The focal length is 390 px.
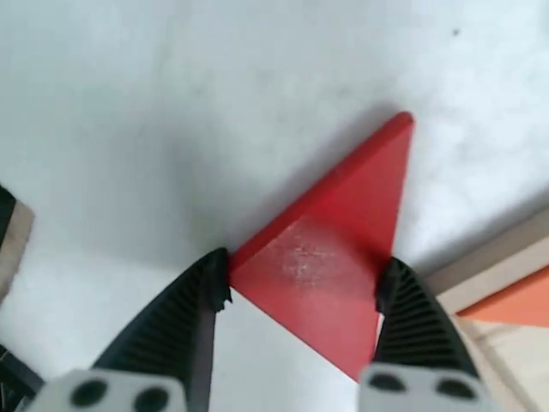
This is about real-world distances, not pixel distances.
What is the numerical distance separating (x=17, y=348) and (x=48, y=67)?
4.25 inches

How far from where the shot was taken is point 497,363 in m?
0.14

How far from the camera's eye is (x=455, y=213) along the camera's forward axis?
0.348 ft

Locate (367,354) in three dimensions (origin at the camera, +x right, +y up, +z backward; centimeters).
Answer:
(2.9, -5.2, -13.6)

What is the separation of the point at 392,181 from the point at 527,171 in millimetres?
34

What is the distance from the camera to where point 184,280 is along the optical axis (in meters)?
0.10

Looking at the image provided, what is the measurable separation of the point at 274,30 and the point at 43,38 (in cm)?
5.2

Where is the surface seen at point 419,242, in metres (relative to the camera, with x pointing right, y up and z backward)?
(0.039, -0.010, -0.112)

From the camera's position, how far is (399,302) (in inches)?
3.98

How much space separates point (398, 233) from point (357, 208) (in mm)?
16

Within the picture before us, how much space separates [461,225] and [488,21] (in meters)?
0.05

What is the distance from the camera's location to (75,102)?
9.5 cm

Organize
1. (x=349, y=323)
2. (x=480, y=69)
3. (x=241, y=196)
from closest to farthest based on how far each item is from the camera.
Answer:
1. (x=480, y=69)
2. (x=241, y=196)
3. (x=349, y=323)

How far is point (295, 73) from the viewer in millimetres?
89

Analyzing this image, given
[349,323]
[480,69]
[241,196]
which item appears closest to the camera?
[480,69]

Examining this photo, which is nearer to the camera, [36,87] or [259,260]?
[36,87]

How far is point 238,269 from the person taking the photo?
11.7 centimetres

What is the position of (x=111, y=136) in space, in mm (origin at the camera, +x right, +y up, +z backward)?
(-44, 18, -99)

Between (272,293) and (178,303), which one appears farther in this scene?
(272,293)

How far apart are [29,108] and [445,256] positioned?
11.9cm

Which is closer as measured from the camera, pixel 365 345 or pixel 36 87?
pixel 36 87

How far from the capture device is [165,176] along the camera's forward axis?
105 mm

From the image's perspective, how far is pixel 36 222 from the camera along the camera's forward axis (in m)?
0.11
